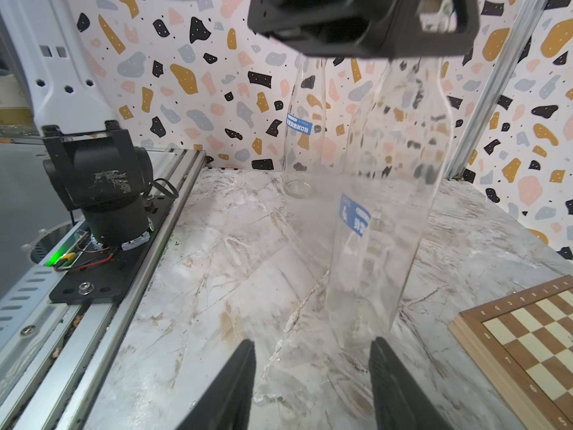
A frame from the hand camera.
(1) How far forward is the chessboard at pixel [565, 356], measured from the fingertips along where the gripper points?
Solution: Around 11.0 centimetres to go.
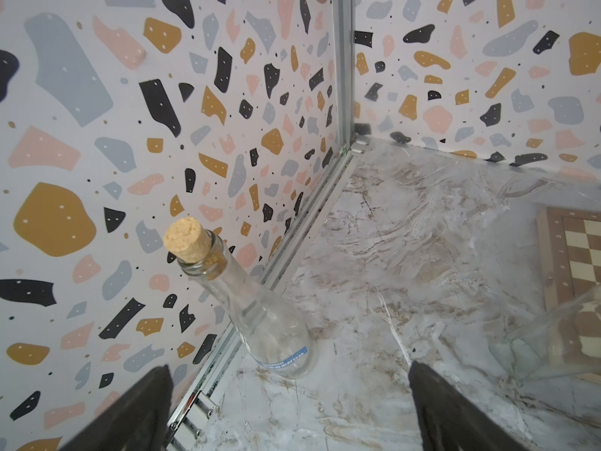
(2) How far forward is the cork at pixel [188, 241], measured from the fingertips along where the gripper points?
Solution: Around 5.4 centimetres to go.
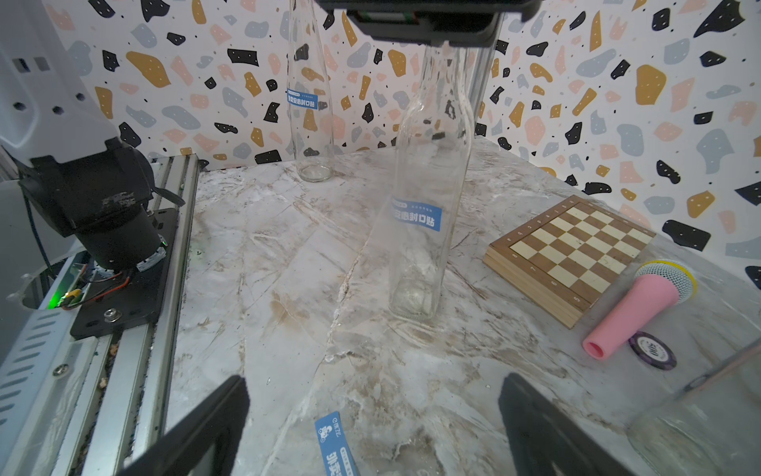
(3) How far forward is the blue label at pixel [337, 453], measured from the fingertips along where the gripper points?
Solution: Around 5.2 centimetres to go.
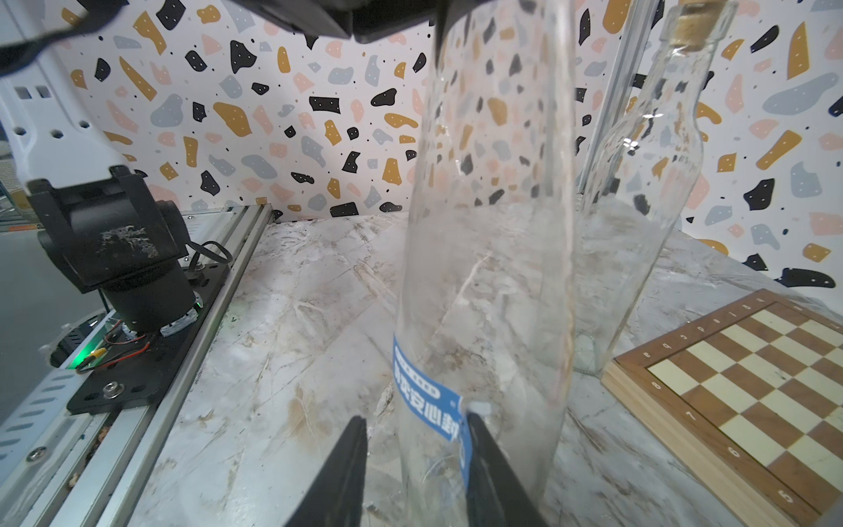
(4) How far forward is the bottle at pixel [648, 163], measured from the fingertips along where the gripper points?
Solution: Around 13.2 centimetres to go.
